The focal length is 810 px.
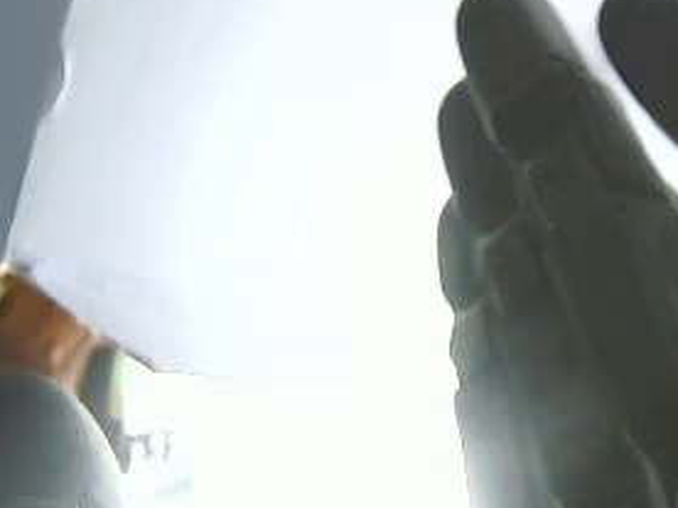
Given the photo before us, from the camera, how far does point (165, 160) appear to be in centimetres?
22.5

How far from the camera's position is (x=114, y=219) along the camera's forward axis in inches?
8.53

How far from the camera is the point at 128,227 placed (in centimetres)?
21.9

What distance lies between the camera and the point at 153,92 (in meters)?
0.22

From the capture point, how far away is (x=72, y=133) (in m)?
0.21
